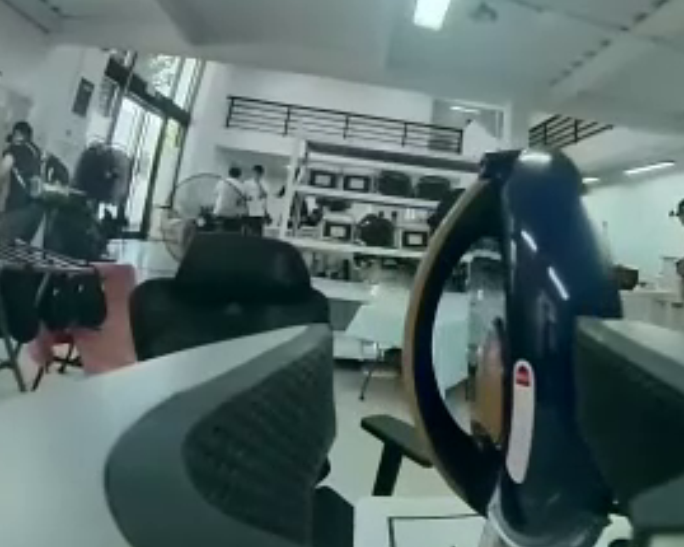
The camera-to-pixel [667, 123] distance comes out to 3.22 m.
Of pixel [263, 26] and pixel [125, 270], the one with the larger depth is pixel [263, 26].
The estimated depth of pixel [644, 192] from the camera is 4.51 m.
